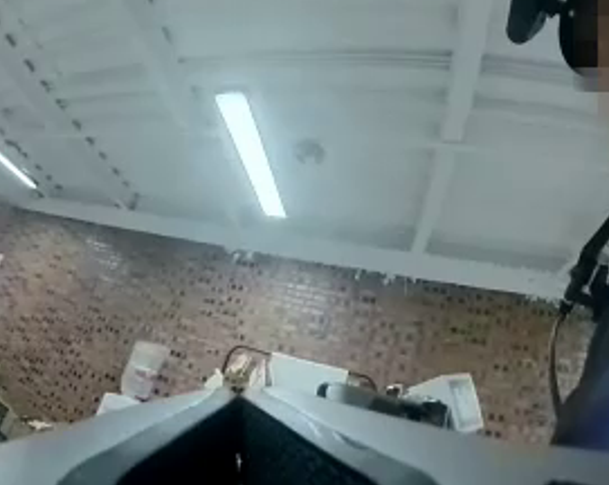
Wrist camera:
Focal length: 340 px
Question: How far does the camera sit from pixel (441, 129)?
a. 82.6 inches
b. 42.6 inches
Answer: a

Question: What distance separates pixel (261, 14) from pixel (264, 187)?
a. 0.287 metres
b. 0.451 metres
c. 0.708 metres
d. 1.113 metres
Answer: d

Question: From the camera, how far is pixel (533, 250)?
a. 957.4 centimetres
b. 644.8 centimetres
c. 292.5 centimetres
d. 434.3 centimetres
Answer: c

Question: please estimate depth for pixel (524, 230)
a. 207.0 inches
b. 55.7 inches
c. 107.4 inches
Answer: c

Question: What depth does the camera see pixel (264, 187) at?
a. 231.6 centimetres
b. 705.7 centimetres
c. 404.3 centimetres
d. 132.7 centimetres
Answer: a

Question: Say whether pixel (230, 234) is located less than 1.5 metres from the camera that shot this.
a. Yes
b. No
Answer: b

